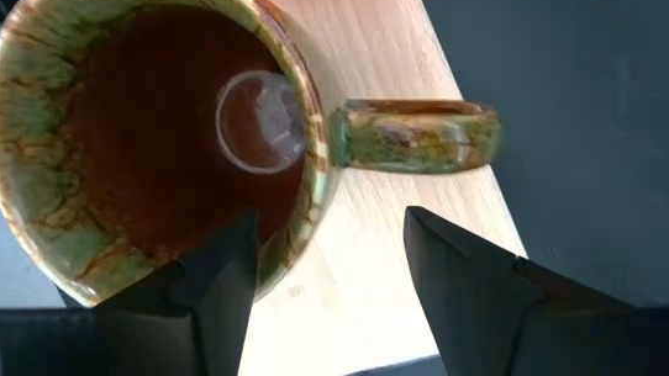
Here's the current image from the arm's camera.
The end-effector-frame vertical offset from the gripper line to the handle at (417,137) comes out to 2.7 cm up.
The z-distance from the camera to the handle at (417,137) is 9.6 cm.
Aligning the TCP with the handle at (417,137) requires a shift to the right.
